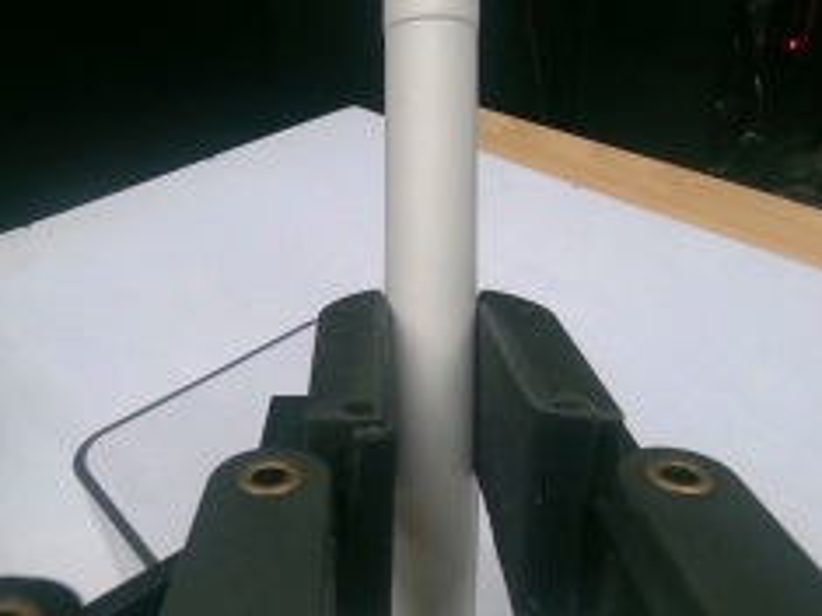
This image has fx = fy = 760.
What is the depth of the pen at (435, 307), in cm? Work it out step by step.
Real span ~ 1.0 cm
Opposite edges: (388, 307), (472, 308)
Span in pixels = sqrt((472 - 388)**2 + (308 - 307)**2) = 84 px
Distance from the camera = focal length * real span / span in pixels = 760 * 1.0 / 84 = 9.0 cm
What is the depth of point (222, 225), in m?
0.427
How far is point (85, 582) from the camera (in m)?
0.235
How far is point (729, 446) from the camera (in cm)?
26.4
